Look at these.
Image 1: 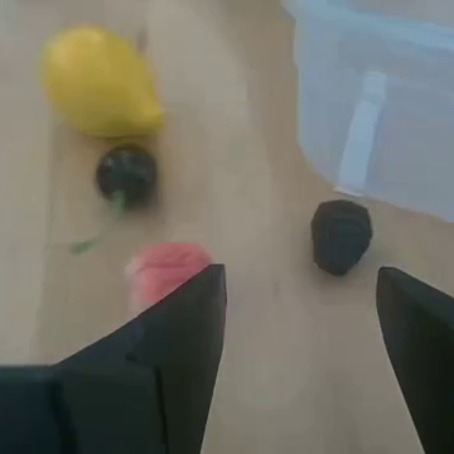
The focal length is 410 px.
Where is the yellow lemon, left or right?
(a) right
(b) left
b
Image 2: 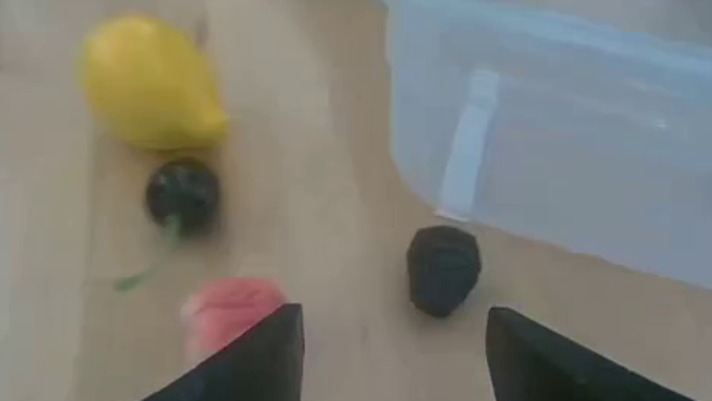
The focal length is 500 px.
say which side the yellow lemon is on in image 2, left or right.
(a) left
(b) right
a
